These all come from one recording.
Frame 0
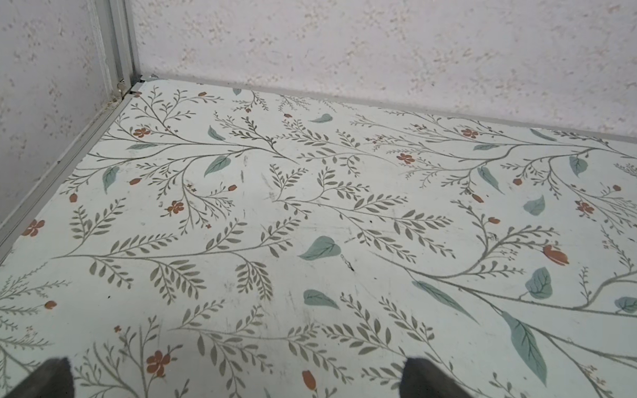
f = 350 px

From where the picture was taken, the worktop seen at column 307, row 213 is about 293 mm away.
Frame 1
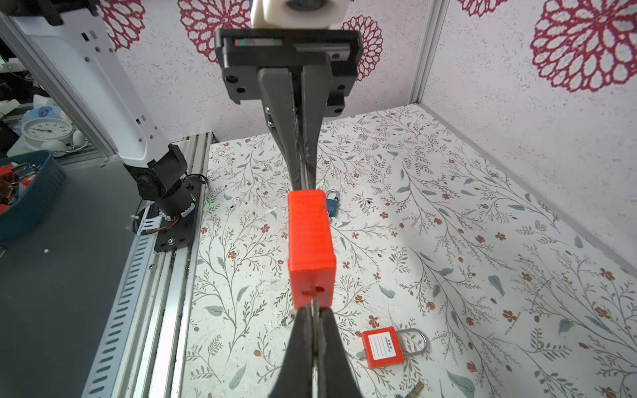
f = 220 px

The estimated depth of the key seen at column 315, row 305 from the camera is 95 mm.
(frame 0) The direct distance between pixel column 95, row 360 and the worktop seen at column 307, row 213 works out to 176 mm.
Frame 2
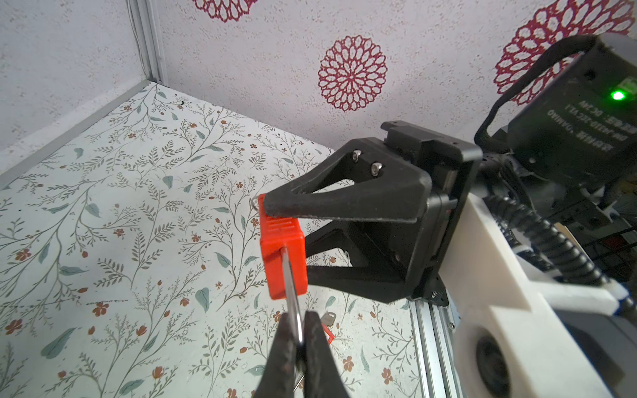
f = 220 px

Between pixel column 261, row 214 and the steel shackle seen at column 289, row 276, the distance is 41 mm.
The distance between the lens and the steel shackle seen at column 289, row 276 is 98 mm.
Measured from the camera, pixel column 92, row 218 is 357 mm away.
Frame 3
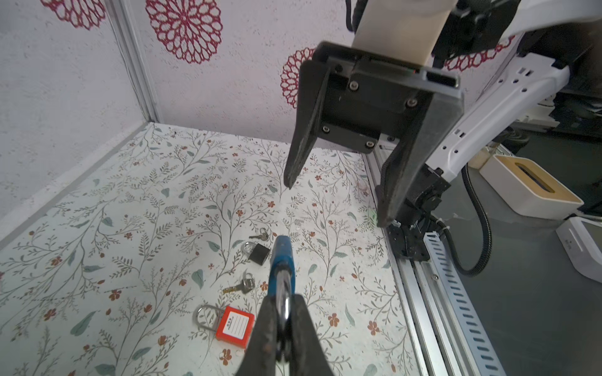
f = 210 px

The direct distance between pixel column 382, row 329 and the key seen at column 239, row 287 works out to 241 mm.
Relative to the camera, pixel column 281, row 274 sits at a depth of 102 mm.
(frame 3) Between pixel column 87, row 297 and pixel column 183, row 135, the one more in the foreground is pixel column 87, row 297.
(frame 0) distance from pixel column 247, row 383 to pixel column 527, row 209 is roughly 269 mm
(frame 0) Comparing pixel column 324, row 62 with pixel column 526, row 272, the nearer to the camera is pixel column 526, row 272.
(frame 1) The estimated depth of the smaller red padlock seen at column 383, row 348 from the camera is 298 mm.
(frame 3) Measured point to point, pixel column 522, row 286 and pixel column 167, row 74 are 1008 mm apart.
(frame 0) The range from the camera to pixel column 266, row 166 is 323 mm.
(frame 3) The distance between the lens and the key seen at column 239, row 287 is 361 mm.
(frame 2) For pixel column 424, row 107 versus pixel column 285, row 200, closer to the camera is pixel column 285, row 200.
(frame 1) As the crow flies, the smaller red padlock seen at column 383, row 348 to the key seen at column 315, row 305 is 267 mm.
